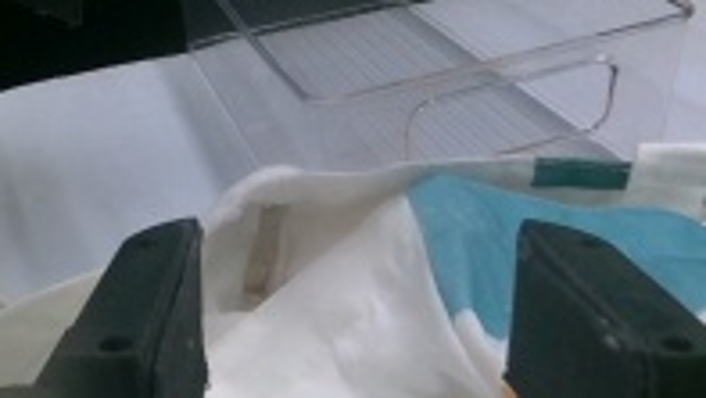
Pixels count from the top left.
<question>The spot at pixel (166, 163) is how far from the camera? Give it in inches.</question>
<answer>14.9 inches</answer>
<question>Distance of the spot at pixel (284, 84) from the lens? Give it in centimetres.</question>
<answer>27.2 centimetres</answer>
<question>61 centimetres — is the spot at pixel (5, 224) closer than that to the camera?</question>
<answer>Yep</answer>
